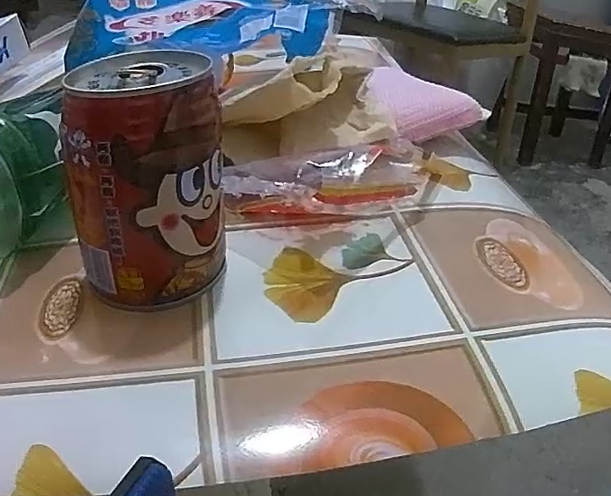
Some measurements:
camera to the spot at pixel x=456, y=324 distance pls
8.5 in

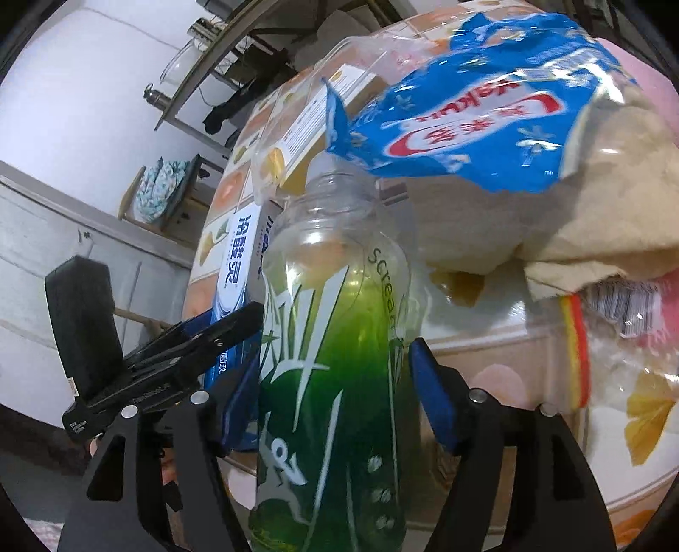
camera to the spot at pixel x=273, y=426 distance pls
3.1 in

